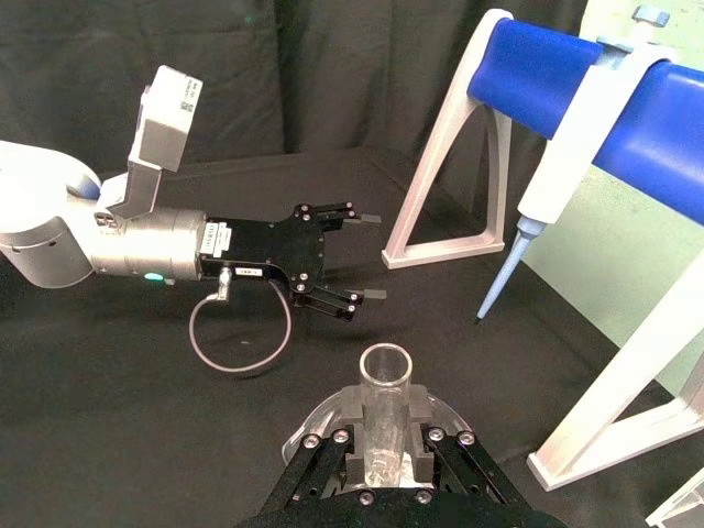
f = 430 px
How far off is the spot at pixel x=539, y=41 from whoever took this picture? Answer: 34.6 centimeters
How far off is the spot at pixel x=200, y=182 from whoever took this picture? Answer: 67.5 centimeters
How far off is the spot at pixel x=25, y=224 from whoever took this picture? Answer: 28.8 centimeters
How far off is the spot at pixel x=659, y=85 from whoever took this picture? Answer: 26.0 centimeters
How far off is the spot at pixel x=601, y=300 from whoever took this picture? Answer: 78.4 centimeters
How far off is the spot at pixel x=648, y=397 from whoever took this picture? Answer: 38.9 centimeters
